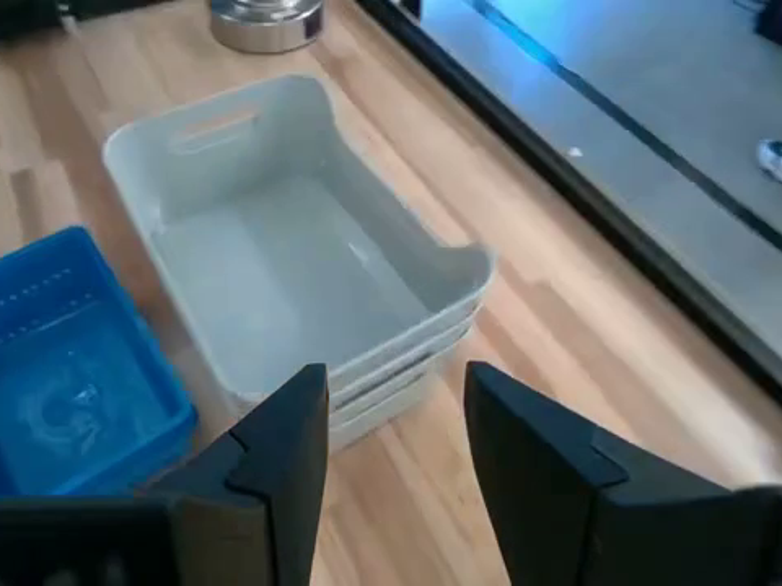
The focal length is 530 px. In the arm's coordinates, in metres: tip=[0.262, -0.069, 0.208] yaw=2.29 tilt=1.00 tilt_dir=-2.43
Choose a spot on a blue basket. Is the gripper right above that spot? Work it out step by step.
Blue basket: at (51, 409)
Spot straight below the gripper: (362, 569)
Error right in the image ≈ -0.194 m
Error up in the image ≈ 0.089 m
Image right, in the arm's axes = (cos(yaw), sin(yaw)) = (cos(2.29), sin(2.29)) = (-0.659, 0.752)
Image up, in the arm's axes = (-sin(yaw), cos(yaw)) = (-0.752, -0.659)
Move = error right × image right + error up × image up = -0.194 × (-0.659, 0.752) + 0.089 × (-0.752, -0.659) = (0.061, -0.205) m
New position = tip + move = (0.262, -0.069) + (0.061, -0.205) = (0.323, -0.274) m
Length of the move = √(0.061² + (-0.205)²) = 0.214 m
Lined up (within 0.02 m)? 0.214 ≥ 0.02, so no
